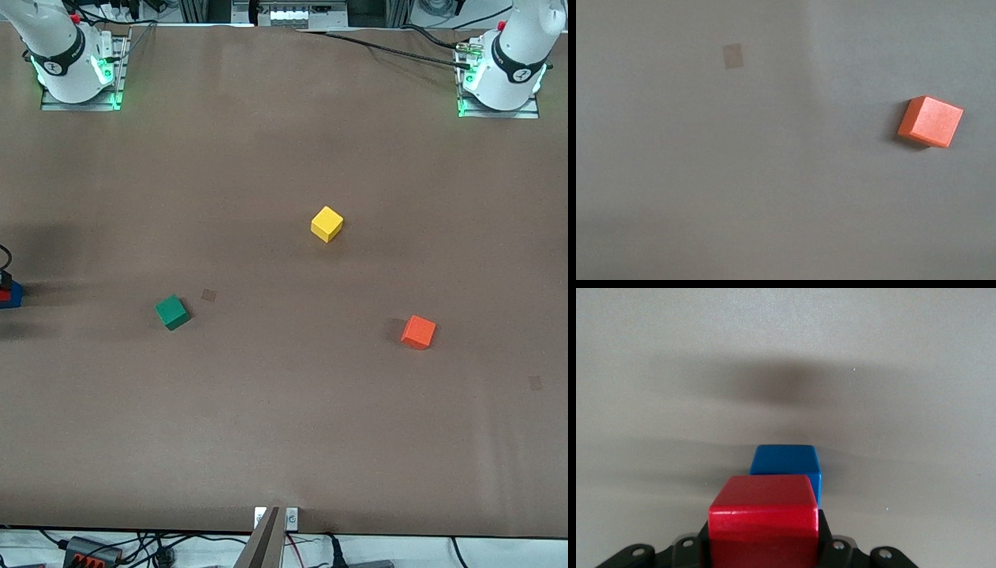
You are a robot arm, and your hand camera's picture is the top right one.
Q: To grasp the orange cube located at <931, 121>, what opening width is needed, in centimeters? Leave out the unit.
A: 6.1
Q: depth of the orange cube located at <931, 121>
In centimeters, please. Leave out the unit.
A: 51.5
